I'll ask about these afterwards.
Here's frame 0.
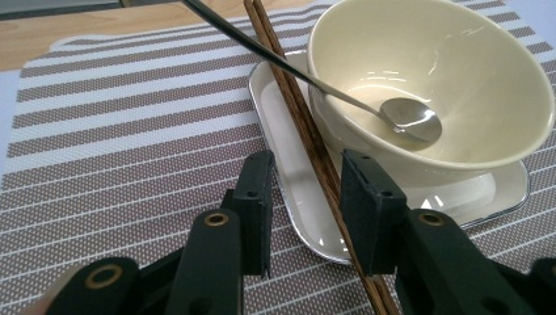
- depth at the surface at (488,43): 16.4 centimeters
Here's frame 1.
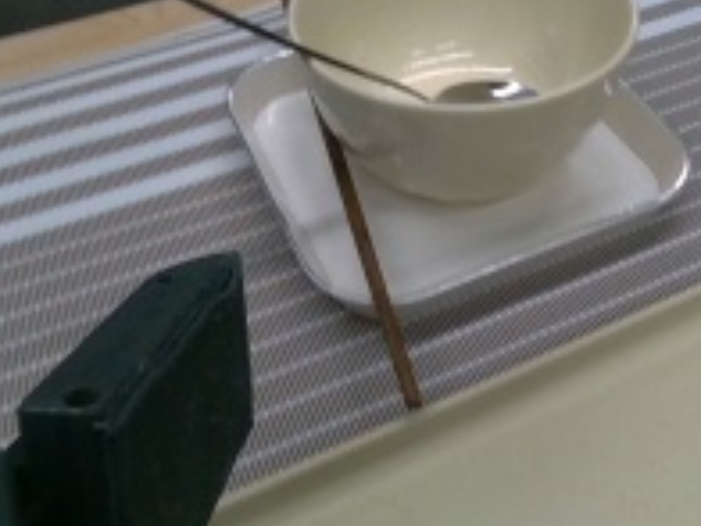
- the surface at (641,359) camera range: 23.9 centimeters
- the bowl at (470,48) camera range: 31.9 centimeters
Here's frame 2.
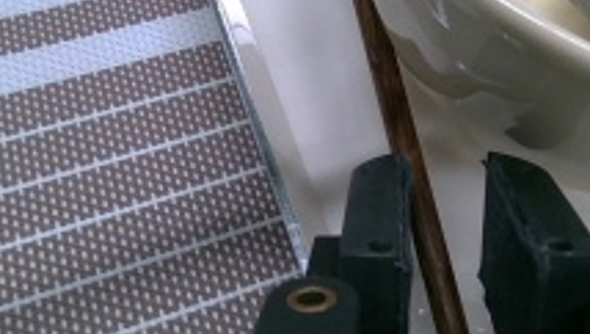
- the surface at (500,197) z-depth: 8.3 centimeters
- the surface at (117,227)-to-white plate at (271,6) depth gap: 2.4 centimeters
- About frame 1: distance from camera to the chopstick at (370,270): 25.0 centimeters
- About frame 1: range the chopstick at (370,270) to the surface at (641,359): 9.1 centimeters
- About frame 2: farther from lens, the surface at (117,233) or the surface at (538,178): The surface at (117,233)
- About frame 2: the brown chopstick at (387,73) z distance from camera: 13.6 centimeters
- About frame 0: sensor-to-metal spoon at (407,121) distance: 18.6 centimeters
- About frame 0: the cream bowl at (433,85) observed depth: 19.4 centimeters
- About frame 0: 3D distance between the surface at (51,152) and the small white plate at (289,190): 15.3 centimeters
